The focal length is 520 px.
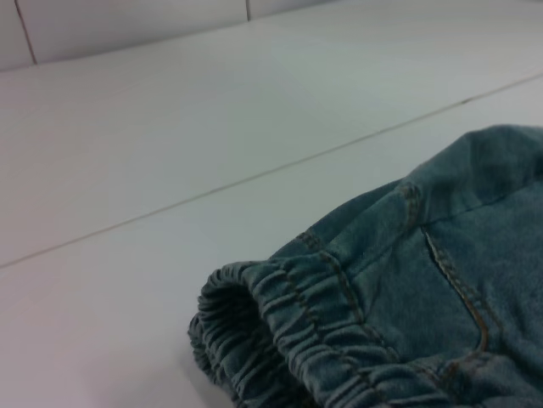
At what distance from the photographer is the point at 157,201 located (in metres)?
0.400

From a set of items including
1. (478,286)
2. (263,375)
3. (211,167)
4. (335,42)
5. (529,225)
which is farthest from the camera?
(335,42)

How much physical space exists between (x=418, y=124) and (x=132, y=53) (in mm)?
537

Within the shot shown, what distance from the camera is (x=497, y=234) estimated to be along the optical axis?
31.1 centimetres

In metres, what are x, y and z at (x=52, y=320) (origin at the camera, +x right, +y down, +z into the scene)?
(-0.120, 0.064, 0.293)

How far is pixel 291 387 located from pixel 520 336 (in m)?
0.110

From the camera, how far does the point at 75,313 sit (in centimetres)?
29.6

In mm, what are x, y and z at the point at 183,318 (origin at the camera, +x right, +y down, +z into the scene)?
(-45, 61, 286)

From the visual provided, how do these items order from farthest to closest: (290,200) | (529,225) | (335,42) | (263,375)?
1. (335,42)
2. (290,200)
3. (529,225)
4. (263,375)

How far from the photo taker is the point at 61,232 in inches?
14.72

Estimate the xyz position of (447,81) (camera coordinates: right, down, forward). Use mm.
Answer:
(205, -142, 588)

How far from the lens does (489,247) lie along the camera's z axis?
0.300 meters

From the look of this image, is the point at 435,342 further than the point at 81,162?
No

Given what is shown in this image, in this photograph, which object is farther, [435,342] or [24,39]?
[24,39]

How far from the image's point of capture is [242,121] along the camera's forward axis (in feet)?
1.752

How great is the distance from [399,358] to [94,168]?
0.328 metres

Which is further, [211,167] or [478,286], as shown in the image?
[211,167]

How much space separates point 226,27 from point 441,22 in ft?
1.235

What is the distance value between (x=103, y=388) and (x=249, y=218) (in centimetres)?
15.8

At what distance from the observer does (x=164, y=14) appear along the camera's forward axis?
89.7 cm

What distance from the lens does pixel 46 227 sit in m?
0.382

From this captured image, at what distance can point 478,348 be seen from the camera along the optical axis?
0.787 ft

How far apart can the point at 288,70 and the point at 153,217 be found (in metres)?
0.372
